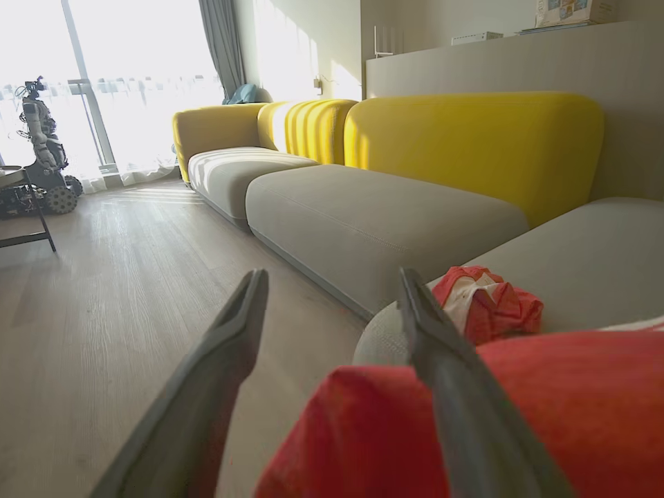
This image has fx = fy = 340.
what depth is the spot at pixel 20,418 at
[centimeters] 86.9
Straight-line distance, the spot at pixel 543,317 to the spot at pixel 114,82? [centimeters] 388.6
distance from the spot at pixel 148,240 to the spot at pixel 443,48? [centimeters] 187.2
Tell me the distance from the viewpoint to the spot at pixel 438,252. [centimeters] 85.9
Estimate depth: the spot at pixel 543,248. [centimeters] 73.5
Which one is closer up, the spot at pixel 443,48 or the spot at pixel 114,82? spot at pixel 443,48
